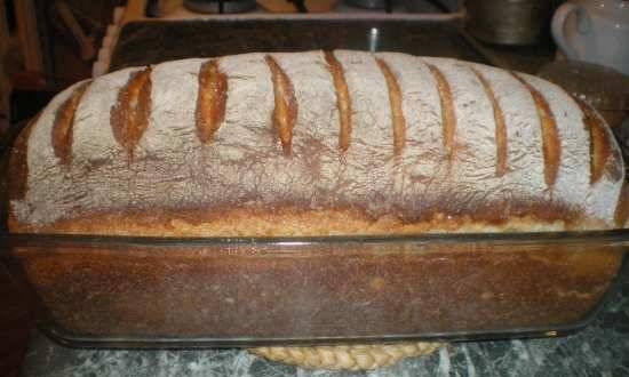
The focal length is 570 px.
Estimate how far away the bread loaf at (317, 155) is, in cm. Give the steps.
Opposite edges: (11, 151), (615, 136)
Actual size ≈ 28.7 cm
Size in pixels = √((615 − 11)² + (151 − 136)²) = 604 px
Depth = focal length × actual size ÷ size in pixels = 570 × 28.7 ÷ 604 = 27.1 cm
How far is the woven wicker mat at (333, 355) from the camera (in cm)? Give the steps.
Opposite edges: (249, 351), (443, 345)
Actual size ≈ 9.4 cm
Size in pixels = √((443 − 249)² + (351 − 345)²) = 194 px
Depth = focal length × actual size ÷ size in pixels = 570 × 9.4 ÷ 194 = 27.6 cm
